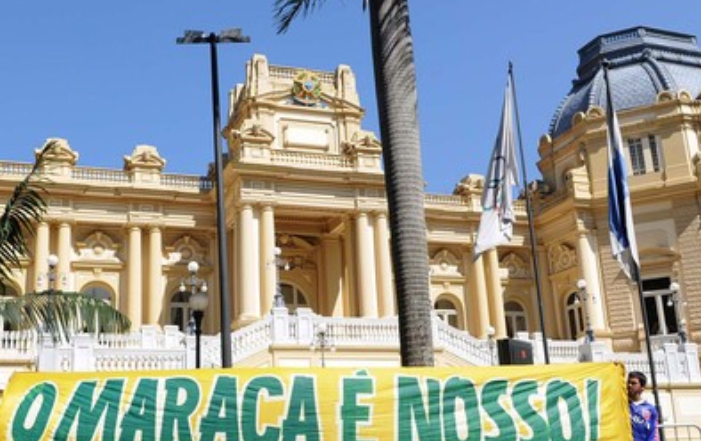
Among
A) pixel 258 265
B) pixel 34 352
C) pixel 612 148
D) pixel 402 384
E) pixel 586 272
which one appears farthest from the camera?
pixel 586 272

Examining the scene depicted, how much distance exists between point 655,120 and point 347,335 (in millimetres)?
21679

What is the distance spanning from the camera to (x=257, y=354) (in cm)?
2132

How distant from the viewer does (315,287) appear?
1358 inches

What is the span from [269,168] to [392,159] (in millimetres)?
20044

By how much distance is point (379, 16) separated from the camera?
11195 millimetres

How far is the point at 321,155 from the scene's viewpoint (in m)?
31.8

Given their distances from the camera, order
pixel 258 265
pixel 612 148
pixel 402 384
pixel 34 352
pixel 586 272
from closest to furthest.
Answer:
pixel 402 384 → pixel 612 148 → pixel 34 352 → pixel 258 265 → pixel 586 272

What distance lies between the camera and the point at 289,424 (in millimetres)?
8371

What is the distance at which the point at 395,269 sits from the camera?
32.6 feet

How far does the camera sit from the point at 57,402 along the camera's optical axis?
319 inches

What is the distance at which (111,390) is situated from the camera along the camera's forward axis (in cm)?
829

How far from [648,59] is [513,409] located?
35394 mm

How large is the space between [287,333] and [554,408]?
13829 mm

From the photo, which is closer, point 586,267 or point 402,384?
point 402,384

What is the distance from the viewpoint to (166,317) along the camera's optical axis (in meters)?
31.4

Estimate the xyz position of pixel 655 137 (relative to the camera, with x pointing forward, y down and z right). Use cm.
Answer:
(3661, -394, 1467)

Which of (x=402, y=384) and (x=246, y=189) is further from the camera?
(x=246, y=189)

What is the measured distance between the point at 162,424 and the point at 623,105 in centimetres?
3502

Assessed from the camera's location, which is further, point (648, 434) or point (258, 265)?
point (258, 265)

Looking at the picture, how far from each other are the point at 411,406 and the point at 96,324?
676 cm

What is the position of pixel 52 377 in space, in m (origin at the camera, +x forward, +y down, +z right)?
(8.33, 1.92, -3.64)

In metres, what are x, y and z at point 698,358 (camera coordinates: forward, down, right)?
(29.52, 5.52, 13.72)
